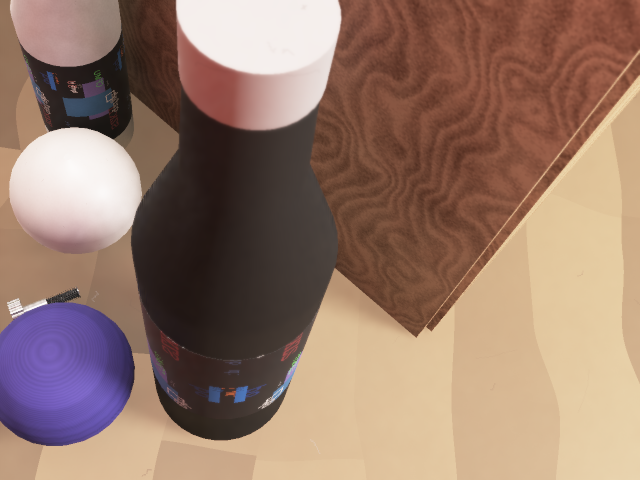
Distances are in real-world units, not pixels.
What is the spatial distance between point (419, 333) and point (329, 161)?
10.0 cm

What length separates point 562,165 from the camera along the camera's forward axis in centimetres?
23.3

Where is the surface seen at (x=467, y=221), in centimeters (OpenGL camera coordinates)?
(5.3, 0.7, -27.3)

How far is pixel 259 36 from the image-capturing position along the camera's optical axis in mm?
135

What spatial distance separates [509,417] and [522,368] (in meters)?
0.03

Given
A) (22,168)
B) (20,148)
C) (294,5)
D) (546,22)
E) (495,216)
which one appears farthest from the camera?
(20,148)

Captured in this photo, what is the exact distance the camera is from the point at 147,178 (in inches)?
15.01

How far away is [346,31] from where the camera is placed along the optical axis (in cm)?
24.9

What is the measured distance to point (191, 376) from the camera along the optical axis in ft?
0.82

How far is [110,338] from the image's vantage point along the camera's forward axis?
295 millimetres

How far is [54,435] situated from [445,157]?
0.18m

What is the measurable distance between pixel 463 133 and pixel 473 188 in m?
0.02

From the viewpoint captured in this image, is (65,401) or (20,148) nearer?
(65,401)

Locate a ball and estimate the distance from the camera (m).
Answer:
[63,374], 0.277 m

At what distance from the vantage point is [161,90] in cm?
37.5

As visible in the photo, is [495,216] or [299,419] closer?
[495,216]

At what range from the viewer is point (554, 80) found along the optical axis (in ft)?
0.67

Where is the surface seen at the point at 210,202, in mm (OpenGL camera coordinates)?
(-25, 9, -174)
